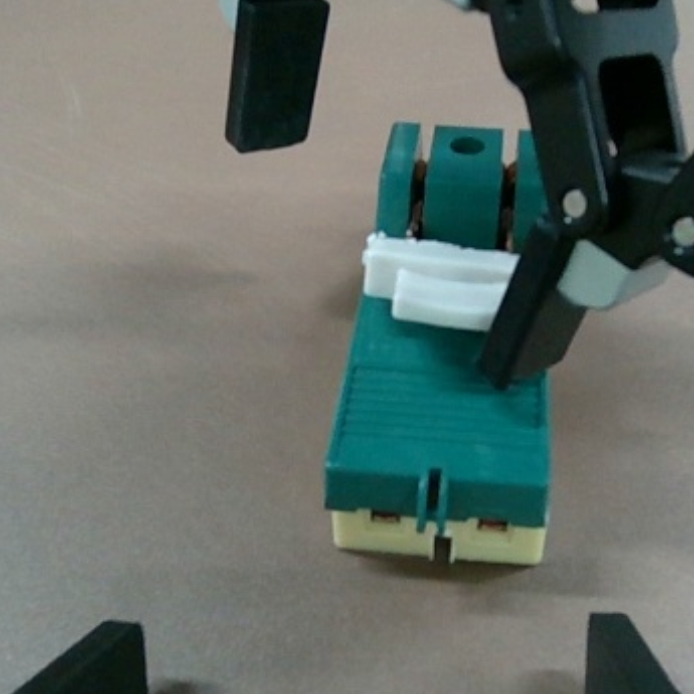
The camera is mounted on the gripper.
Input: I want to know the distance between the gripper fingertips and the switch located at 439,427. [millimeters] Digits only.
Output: 53
